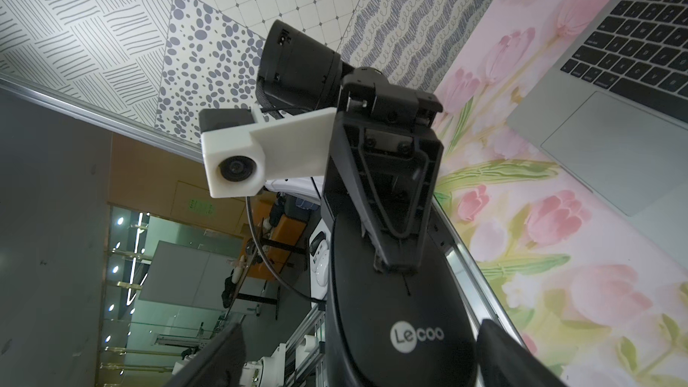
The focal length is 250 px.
Aim at the laptop image vertical direction: Up.
the laptop L/R: Right.
end effector to the laptop axial: 24.1 centimeters.
